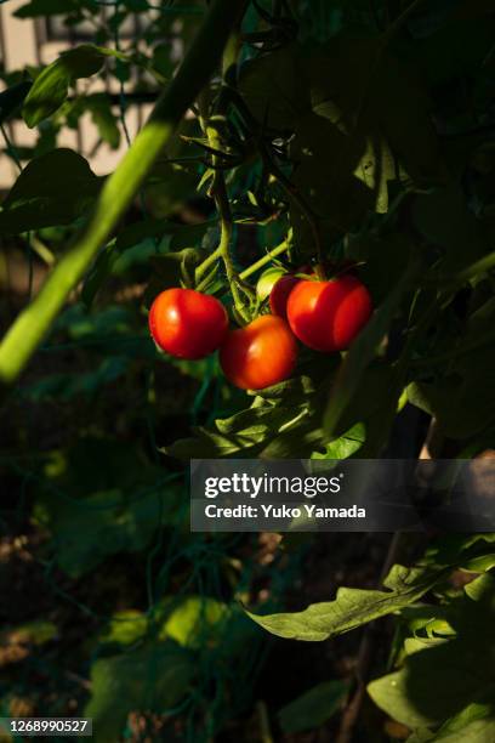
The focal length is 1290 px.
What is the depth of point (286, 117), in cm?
74.1
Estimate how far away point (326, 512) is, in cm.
87.5
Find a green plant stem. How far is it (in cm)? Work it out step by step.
Position in the image: (223, 221)
Edges: (206, 124), (243, 316)
Size in the image = sqrt((243 - 206)^2 + (316 - 124)^2) = 196 px
True size: about 11.3 cm
Distance from the camera = focal length * true size / size in the image = 1290 * 11.3 / 196 = 74.4 cm
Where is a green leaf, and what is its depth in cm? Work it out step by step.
Position in the image: (352, 606)
Edges: (272, 633), (449, 569)
Size in the image = sqrt((449 - 272)^2 + (633 - 569)^2) = 188 px
True size: about 12.5 cm
Distance from the camera = focal length * true size / size in the image = 1290 * 12.5 / 188 = 85.8 cm
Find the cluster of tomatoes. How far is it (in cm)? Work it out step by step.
Position in the image: (266, 333)
Edges: (154, 338), (370, 313)
Size in the image = sqrt((370 - 154)^2 + (338 - 313)^2) = 217 px
True size: about 12.3 cm
Distance from the camera = focal length * true size / size in the image = 1290 * 12.3 / 217 = 73.1 cm
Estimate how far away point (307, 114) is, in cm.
72.9
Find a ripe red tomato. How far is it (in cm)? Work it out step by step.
Position in the image: (329, 312)
Edges: (290, 324), (370, 298)
Size in the image = sqrt((370 - 290)^2 + (324 - 298)^2) = 84 px
True size: about 4.7 cm
Distance from the camera = focal length * true size / size in the image = 1290 * 4.7 / 84 = 72.2 cm
